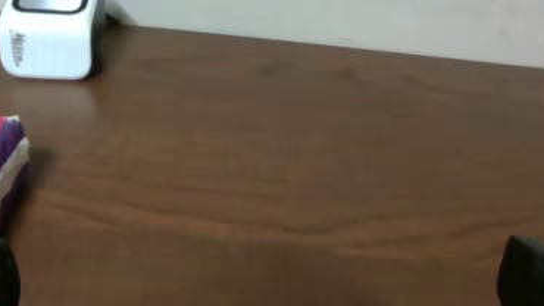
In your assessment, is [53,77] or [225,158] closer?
[225,158]

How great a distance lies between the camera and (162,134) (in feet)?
1.35

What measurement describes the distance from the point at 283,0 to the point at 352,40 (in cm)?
10.1

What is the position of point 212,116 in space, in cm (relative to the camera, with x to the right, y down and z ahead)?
(-5.6, -3.4, 44.0)

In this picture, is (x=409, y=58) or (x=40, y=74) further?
(x=409, y=58)

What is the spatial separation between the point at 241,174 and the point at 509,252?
291mm

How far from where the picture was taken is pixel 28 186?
344 mm

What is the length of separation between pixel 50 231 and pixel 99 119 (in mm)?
135

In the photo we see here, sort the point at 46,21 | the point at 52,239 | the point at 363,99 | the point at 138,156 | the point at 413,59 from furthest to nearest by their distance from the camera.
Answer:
the point at 413,59, the point at 363,99, the point at 46,21, the point at 138,156, the point at 52,239

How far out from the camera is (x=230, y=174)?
37.8cm

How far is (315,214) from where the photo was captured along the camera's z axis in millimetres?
353

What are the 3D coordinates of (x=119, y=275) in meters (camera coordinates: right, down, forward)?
(-0.092, 0.074, 0.291)

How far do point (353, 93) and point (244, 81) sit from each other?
11.5 centimetres

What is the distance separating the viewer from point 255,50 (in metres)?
0.57

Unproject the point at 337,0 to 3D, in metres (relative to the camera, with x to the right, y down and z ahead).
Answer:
(0.079, -0.184, 0.565)

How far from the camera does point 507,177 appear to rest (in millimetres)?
412

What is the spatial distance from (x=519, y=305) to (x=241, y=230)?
0.812 feet

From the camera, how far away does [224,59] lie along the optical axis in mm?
540

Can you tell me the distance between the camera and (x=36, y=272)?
286 mm

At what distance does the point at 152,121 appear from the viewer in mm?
426

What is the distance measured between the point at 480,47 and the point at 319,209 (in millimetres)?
373

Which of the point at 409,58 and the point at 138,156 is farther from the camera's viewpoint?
the point at 409,58

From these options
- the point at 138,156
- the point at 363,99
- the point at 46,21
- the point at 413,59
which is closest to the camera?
the point at 138,156
